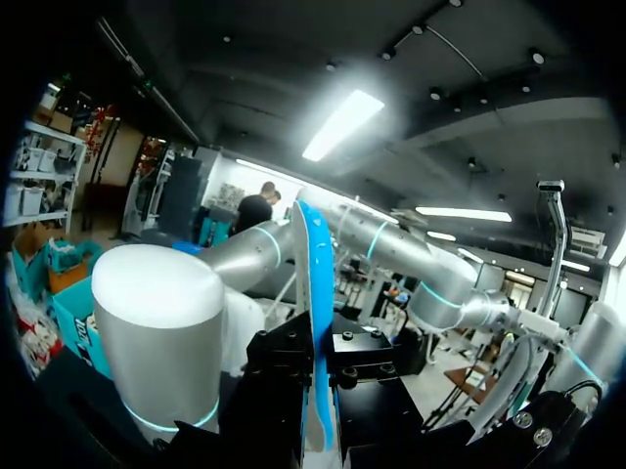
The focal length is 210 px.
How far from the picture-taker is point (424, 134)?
1957 mm

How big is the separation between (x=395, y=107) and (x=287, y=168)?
287.3cm

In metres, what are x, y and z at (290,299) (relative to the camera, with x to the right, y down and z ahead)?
(-0.201, 0.436, 1.461)

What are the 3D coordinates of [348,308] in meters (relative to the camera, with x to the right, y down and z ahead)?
(0.378, 0.860, 2.483)

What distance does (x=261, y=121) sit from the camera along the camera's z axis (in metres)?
3.387

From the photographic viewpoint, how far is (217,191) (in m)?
4.137

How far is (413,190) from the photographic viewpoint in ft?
12.952

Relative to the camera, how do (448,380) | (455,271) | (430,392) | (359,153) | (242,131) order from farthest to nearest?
(242,131), (359,153), (448,380), (430,392), (455,271)

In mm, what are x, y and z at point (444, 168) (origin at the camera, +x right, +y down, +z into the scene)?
(1971, -1117, 2666)

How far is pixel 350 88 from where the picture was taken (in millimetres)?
2009

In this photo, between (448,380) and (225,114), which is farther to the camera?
(225,114)

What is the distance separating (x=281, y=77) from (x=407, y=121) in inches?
69.93

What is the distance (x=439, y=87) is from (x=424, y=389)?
326.2cm

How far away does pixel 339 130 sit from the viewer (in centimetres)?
221.2

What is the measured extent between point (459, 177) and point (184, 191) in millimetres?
3829

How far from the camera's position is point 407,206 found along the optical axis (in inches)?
186.71

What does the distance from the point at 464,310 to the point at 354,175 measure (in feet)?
15.091

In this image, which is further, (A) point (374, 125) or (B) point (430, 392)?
(A) point (374, 125)

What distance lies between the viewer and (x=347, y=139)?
3.150 meters

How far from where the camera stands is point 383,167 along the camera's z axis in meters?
3.602

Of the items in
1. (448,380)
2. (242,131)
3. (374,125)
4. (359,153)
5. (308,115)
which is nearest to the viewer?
(448,380)

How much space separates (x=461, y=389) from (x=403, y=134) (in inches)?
109.40
